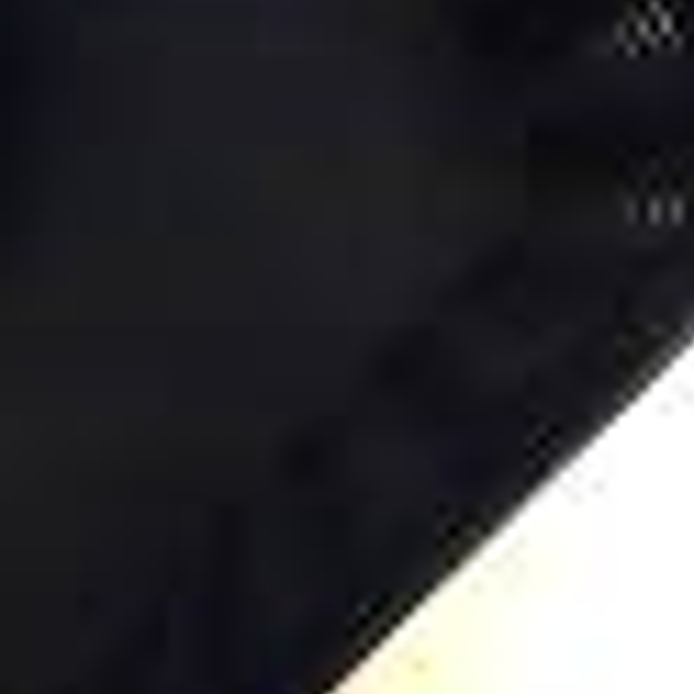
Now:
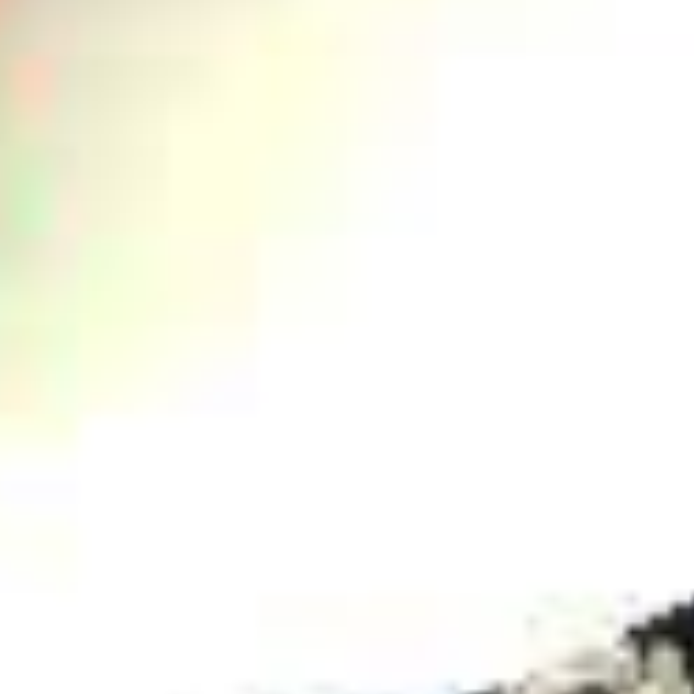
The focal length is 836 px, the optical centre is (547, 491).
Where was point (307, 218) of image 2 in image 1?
out of view
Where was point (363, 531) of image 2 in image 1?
out of view
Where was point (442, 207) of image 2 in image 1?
out of view
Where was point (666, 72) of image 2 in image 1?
out of view
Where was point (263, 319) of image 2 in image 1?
out of view
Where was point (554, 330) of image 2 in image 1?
out of view
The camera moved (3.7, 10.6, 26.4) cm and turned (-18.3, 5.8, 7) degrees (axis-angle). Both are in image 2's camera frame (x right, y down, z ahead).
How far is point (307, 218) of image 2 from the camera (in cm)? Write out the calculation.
Match in image 1: out of view, so can't triangulate
Estimated depth: about 15.0 cm
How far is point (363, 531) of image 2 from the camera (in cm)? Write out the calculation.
Match in image 1: out of view, so can't triangulate
Estimated depth: about 19.6 cm
